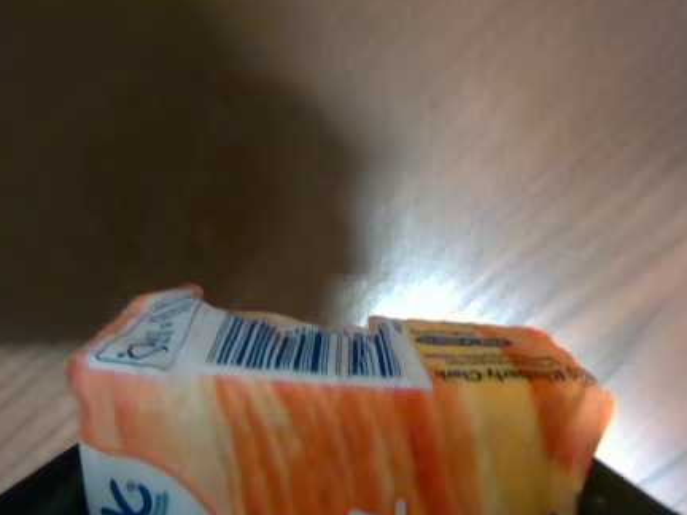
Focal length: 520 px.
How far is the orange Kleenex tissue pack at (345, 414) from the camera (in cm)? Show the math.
Physical size ~ 6.7 cm
Opposite edges: (80, 414), (609, 414)
Apparent size = 609 - 80 = 529 px
Depth = focal length * physical size / apparent size = 520 * 6.7 / 529 = 6.6 cm
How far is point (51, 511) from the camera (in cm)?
6.1
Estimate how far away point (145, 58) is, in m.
0.09
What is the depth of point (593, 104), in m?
0.12
